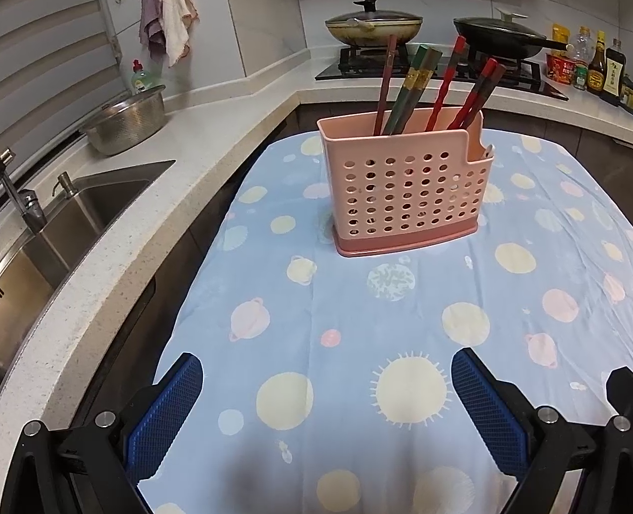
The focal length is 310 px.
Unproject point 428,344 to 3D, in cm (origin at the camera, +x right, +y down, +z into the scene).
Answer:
(10.2, 7.9, 25.8)

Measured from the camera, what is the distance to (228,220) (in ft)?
1.42

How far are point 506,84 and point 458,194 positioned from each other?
66.5 cm

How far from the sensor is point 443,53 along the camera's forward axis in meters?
0.95

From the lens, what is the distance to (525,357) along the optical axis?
0.23 metres

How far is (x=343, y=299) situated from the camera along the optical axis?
307 mm

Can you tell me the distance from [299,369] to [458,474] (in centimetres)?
16.6

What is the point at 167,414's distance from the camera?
7.6 centimetres

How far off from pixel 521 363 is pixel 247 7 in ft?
3.26

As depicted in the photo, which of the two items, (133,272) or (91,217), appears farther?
(91,217)

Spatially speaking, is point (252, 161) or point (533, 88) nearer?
point (252, 161)

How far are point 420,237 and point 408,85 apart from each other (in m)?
0.19

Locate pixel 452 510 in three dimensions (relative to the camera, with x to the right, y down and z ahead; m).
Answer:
(0.100, 0.188, 0.151)

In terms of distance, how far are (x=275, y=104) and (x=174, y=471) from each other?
2.283 feet

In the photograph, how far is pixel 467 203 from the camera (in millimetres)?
318

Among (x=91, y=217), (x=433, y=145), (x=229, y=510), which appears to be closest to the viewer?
(x=229, y=510)

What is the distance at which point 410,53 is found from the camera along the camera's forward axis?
1.00 meters

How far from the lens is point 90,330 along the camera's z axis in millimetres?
252

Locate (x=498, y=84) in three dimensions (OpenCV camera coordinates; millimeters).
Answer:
(501, -483, 641)

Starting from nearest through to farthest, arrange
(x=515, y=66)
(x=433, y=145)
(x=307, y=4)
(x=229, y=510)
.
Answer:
1. (x=229, y=510)
2. (x=433, y=145)
3. (x=515, y=66)
4. (x=307, y=4)

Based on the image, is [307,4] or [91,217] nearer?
[91,217]

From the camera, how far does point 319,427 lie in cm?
22.1

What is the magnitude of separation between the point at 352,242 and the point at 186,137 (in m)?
0.48
